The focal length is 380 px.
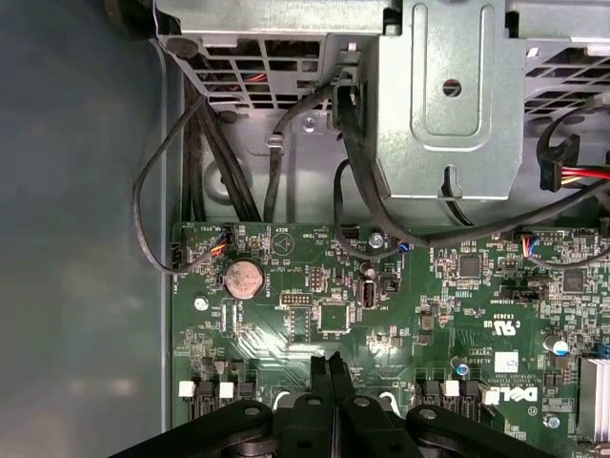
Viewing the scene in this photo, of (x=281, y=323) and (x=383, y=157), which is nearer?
(x=383, y=157)

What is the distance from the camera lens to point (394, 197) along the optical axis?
123mm

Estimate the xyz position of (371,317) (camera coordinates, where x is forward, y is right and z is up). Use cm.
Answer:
(20.6, 3.7, -4.4)

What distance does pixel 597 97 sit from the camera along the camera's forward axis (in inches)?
6.92

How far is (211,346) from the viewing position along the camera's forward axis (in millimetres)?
206

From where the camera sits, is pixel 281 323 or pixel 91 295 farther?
pixel 281 323

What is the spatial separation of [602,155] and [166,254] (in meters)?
0.25

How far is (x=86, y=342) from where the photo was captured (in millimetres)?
125

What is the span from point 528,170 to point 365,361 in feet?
0.47

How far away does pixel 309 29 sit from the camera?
0.403 ft

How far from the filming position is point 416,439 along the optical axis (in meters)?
0.10

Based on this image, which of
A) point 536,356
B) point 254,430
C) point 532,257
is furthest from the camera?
point 536,356

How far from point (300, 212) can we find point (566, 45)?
13.9 cm

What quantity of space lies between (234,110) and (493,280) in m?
0.17

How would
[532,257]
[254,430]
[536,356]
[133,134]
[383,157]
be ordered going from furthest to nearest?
[536,356] → [532,257] → [133,134] → [383,157] → [254,430]

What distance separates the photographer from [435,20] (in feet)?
0.39

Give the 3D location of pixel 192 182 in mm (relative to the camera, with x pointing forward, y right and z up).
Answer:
(216, -64, 31)

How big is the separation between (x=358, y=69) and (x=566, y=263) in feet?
0.51

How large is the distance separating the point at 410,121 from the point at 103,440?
15.7cm

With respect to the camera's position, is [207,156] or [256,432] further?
[207,156]

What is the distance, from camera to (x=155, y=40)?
17.7 centimetres

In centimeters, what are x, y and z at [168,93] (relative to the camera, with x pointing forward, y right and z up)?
(19.2, -6.9, 7.3)

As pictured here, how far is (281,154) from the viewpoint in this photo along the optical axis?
218 millimetres
